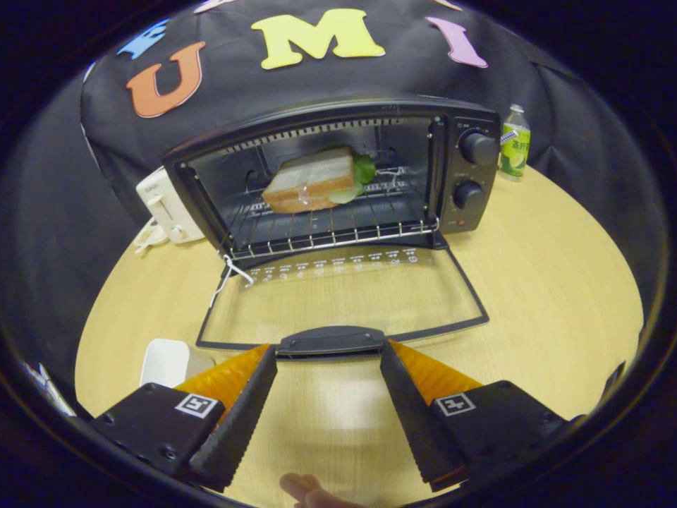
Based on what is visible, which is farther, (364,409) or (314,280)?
(314,280)

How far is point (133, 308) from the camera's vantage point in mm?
264

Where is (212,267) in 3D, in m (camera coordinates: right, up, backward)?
(-0.186, -0.022, -0.307)

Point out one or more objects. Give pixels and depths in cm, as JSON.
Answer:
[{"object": "toaster oven", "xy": [338, 176], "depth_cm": 23.0}]

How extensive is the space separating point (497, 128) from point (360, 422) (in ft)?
1.043

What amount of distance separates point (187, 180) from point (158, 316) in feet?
0.744

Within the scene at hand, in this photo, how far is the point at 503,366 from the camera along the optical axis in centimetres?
13.8

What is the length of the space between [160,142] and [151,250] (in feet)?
1.453

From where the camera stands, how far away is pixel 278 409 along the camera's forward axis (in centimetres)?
14.5

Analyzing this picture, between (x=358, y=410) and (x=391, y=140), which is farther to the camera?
(x=391, y=140)

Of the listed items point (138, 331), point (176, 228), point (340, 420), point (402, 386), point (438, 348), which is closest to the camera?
point (402, 386)

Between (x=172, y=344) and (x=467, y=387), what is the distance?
236 millimetres

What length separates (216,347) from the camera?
0.187 metres

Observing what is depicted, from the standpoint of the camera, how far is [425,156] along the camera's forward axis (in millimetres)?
202

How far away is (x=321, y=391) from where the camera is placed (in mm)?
157

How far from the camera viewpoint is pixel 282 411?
14.4 cm

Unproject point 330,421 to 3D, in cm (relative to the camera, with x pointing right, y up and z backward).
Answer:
(-0.5, -15.0, -13.5)

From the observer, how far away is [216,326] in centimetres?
22.3
